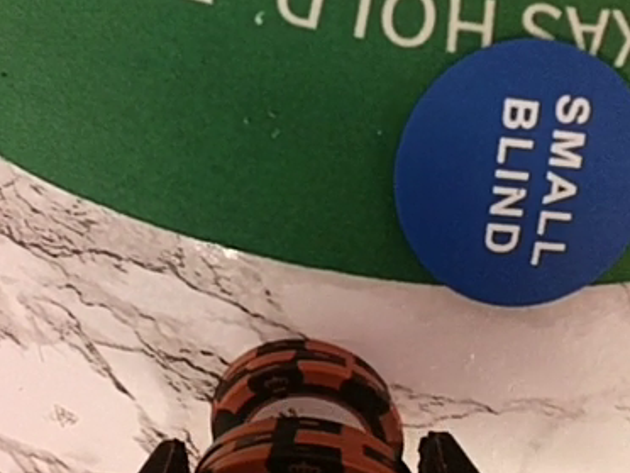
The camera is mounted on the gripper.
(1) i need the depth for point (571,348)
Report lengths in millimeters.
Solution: 115
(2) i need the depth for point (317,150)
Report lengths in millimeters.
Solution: 103
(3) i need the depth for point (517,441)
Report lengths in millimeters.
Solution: 124
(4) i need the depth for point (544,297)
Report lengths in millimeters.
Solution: 104
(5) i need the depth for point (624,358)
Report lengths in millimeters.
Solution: 115
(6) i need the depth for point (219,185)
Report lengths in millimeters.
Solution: 107
